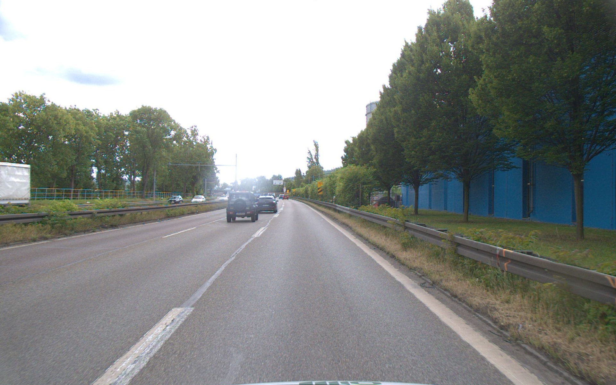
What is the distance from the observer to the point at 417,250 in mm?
11907

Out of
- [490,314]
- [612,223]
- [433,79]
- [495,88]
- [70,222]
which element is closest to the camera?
[490,314]

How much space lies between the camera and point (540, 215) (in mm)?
33325

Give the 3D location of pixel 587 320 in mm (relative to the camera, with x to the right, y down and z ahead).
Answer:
(2851, 1296, 5381)

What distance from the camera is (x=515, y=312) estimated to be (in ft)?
20.1

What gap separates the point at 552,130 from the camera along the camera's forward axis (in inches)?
681

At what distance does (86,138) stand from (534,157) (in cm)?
6074

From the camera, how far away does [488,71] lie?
18.4 meters

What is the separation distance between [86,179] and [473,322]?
76.2 m

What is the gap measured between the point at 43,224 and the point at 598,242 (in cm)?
1934

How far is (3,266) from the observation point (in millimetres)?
11310

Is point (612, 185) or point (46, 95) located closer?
point (612, 185)

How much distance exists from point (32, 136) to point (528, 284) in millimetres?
59293

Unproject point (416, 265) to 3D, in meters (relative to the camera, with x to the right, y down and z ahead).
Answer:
(2.06, 1.44, 10.30)

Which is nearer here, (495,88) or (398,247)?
(398,247)

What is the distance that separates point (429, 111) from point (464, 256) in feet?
87.0

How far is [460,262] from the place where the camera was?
30.6 ft

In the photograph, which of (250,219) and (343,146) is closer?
(250,219)

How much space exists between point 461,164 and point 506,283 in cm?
2452

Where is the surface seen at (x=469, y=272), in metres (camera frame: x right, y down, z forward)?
(2.65, 1.34, 8.74)

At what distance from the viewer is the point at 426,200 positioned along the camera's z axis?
208 feet

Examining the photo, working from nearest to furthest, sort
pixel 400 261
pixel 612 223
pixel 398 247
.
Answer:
pixel 400 261
pixel 398 247
pixel 612 223

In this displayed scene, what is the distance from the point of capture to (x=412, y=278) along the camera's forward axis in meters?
9.52
